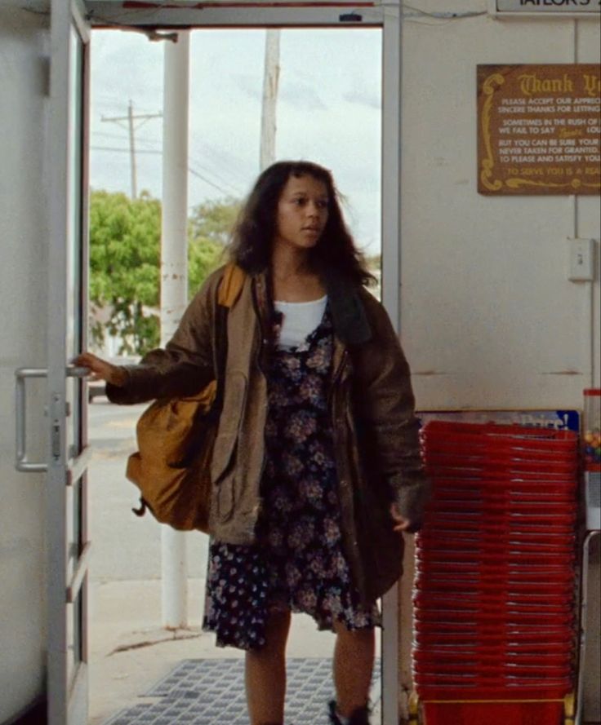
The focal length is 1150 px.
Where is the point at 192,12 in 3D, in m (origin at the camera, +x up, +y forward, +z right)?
(1.08, 3.57, -0.33)

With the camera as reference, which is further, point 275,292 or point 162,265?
point 162,265

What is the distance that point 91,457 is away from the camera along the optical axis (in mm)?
3727

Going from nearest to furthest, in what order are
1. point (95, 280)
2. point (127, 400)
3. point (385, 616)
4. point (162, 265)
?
point (127, 400), point (385, 616), point (162, 265), point (95, 280)

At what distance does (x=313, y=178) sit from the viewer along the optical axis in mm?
3135

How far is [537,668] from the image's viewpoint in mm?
3395

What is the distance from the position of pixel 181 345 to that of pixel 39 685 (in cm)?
115

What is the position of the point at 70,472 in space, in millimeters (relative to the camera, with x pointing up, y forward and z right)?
(-295, 3092, -616)

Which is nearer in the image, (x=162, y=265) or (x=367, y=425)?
(x=367, y=425)

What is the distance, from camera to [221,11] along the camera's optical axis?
357cm

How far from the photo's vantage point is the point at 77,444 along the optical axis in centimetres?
358

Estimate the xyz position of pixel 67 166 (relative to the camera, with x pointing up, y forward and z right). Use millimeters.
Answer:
(501, 2947, -596)

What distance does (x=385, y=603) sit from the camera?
11.7 feet

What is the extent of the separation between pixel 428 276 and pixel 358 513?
894 millimetres

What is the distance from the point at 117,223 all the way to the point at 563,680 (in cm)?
2064

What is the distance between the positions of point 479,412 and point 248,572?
3.15ft

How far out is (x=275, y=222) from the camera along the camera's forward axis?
3.16m

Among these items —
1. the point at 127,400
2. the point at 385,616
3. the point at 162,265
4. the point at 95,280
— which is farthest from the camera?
the point at 95,280

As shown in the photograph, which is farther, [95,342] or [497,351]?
[95,342]

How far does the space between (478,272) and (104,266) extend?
20.1 meters

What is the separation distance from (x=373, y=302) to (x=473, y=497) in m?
0.67

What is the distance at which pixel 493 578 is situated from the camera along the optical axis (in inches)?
134

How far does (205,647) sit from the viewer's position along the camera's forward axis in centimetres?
516
